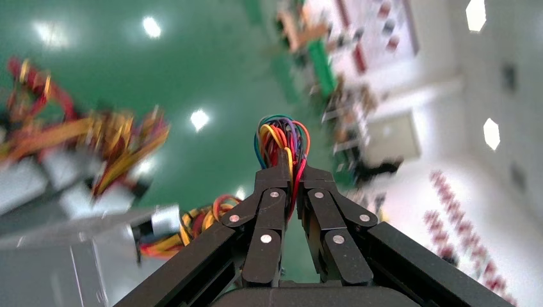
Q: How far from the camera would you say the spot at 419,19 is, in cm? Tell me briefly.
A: The range from the camera to the spot at 419,19 is 569.5 centimetres.
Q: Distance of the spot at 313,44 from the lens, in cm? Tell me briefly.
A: In camera coordinates, the spot at 313,44 has a depth of 531.1 centimetres.
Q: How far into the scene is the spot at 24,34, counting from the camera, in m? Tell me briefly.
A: In this image, the depth of the spot at 24,34 is roughly 1.307 metres.
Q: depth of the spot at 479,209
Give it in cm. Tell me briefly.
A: From the lens, the spot at 479,209 is about 523.2 centimetres away.
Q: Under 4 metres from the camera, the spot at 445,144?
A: No
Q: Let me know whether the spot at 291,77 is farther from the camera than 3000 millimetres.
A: Yes
